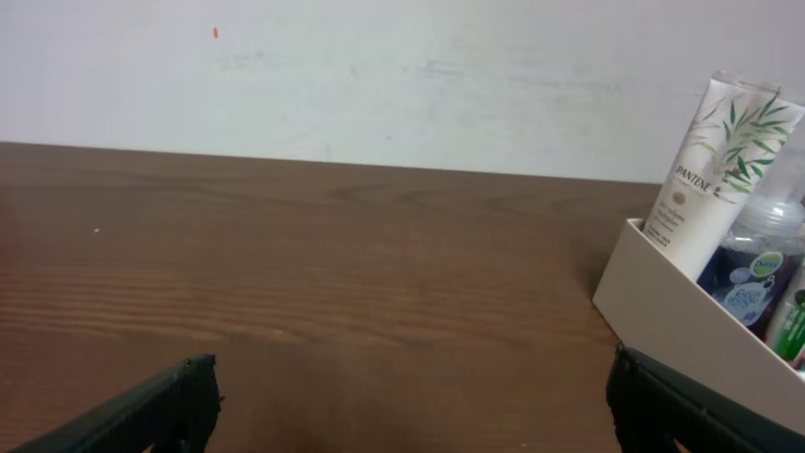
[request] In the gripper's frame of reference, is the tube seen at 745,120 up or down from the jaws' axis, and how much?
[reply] up: 20 millimeters
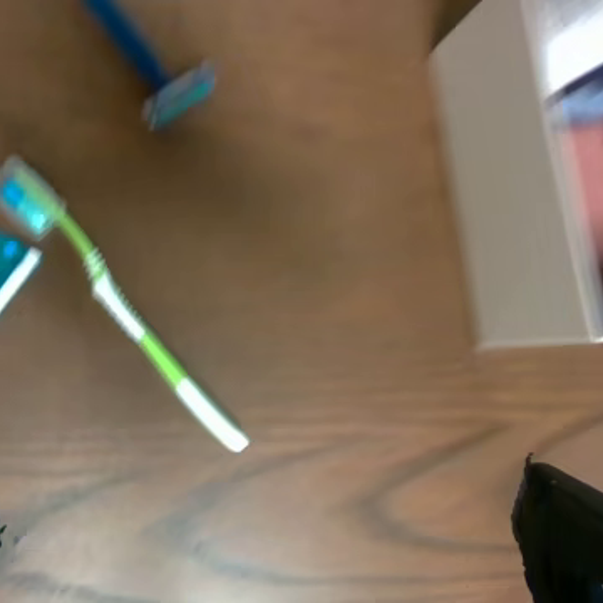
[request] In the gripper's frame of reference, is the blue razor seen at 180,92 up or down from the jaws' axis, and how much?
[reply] up: 44 millimeters
